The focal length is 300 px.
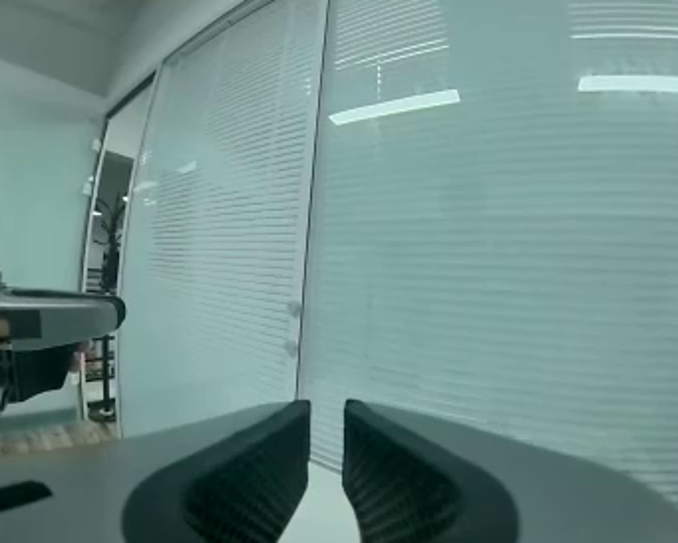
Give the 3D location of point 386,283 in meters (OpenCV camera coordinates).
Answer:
(0.098, 0.025, 0.614)

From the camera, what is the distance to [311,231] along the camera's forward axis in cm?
71.2

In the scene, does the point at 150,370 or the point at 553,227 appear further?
the point at 150,370

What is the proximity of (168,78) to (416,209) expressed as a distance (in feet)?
4.795

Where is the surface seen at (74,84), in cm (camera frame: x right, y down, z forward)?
(-174.9, -123.4, 137.0)

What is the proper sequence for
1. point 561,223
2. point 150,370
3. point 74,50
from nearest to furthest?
point 561,223 → point 150,370 → point 74,50

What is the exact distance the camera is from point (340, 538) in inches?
16.50

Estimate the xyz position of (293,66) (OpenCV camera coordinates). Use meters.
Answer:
(-0.132, -0.612, 0.781)

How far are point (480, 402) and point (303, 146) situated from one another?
2.331ft

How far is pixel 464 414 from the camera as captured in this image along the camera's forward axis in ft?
1.712

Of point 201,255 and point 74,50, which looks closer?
point 201,255

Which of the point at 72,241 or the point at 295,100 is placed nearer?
the point at 295,100

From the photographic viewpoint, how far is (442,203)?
1.843ft

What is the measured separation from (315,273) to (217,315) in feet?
1.265

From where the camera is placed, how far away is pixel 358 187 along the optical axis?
2.147 ft

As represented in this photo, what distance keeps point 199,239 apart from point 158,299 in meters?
0.361

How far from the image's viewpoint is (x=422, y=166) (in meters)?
0.583

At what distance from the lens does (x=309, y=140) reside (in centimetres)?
72.1

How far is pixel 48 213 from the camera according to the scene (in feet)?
4.688

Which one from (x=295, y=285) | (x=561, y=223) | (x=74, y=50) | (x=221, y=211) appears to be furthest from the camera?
(x=74, y=50)

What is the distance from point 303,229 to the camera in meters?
0.719

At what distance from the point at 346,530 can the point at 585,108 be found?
865mm

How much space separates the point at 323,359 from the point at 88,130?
216.6 cm
